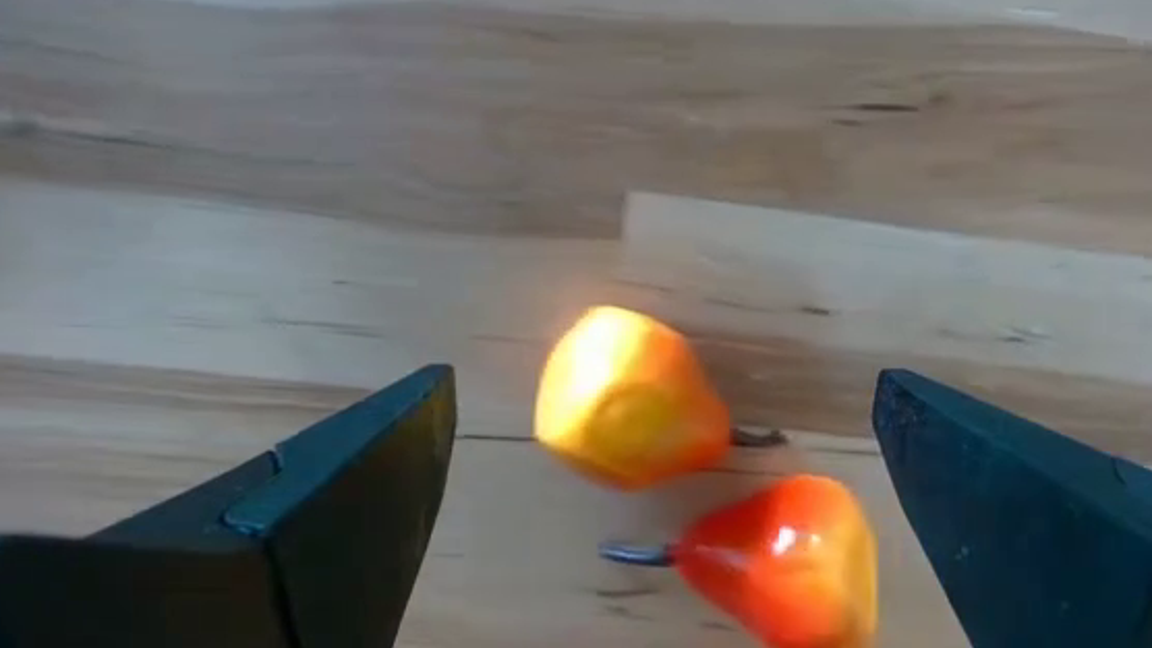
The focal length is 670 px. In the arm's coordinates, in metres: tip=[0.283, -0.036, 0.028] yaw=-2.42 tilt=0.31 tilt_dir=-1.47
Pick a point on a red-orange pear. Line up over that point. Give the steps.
Red-orange pear: pixel (784, 562)
Where the gripper would land: (662, 399)
Gap right in the picture ≈ 0.020 m
Gap up in the picture ≈ -0.028 m
Picture right, in the arm's axes = (cos(yaw), sin(yaw)) = (cos(-2.42), sin(-2.42)) = (-0.751, -0.661)
Picture up, in the arm's axes = (-sin(yaw), cos(yaw)) = (0.661, -0.751)
Move = gap right · picture right + gap up · picture up = 0.020 · (-0.751, -0.661) + (-0.028) · (0.661, -0.751) = (-0.034, 0.008) m
New position = tip + move = (0.283, -0.036) + (-0.034, 0.008) = (0.249, -0.028) m
Length of the move = √((-0.034)² + 0.008²) = 0.035 m
Lined up to begin with (within 0.02 m)? 0.035 ≥ 0.02, so no
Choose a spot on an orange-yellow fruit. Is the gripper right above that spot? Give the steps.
Orange-yellow fruit: pixel (628, 398)
Where the gripper would land: (662, 399)
Gap right in the picture ≈ -0.006 m
Gap up in the picture ≈ 0.002 m
Picture right, in the arm's axes = (cos(yaw), sin(yaw)) = (cos(-2.42), sin(-2.42)) = (-0.751, -0.661)
Picture up, in the arm's axes = (-sin(yaw), cos(yaw)) = (0.661, -0.751)
Move = gap right · picture right + gap up · picture up = -0.006 · (-0.751, -0.661) + 0.002 · (0.661, -0.751) = (0.006, 0.002) m
New position = tip + move = (0.283, -0.036) + (0.006, 0.002) = (0.289, -0.034) m
Length of the move = √(0.006² + 0.002²) = 0.006 m
Lined up (within 0.02 m)? 0.006 < 0.02, so yes
